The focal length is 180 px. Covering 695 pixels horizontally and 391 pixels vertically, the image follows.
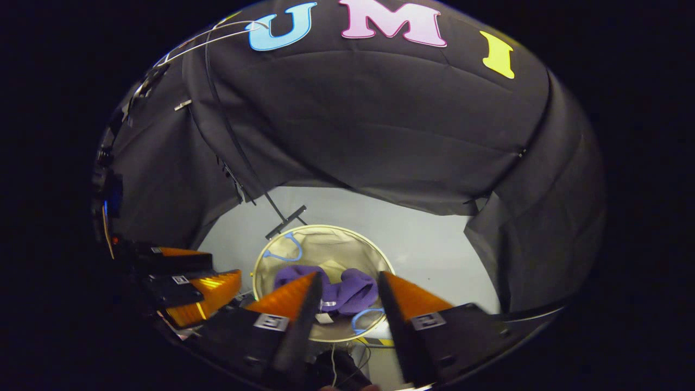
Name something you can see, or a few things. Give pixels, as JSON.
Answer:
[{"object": "white wire hanger", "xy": [212, 35]}, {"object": "hamper", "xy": [326, 244]}]

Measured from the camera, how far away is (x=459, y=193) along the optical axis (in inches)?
36.45

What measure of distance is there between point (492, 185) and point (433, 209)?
1.472 ft

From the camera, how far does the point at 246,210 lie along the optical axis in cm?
111.0

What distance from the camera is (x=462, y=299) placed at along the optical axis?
67.7cm

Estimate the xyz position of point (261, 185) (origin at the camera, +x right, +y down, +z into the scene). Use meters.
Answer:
(-0.560, -0.107, 1.010)

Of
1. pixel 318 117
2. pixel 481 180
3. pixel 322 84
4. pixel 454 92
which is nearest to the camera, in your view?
pixel 454 92

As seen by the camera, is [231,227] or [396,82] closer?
[396,82]

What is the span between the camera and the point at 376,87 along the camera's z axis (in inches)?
19.90

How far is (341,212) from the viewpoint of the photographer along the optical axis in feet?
3.426

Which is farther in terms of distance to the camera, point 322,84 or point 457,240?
point 457,240

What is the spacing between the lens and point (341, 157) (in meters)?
0.871

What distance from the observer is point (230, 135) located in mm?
691

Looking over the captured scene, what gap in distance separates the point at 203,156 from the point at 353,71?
1.000 meters

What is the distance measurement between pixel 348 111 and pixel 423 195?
68.6 cm

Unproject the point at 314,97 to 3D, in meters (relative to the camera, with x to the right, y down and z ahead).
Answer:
(-0.143, -0.487, 0.599)

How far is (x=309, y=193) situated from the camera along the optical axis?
44.65 inches

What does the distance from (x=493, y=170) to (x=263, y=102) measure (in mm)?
1242
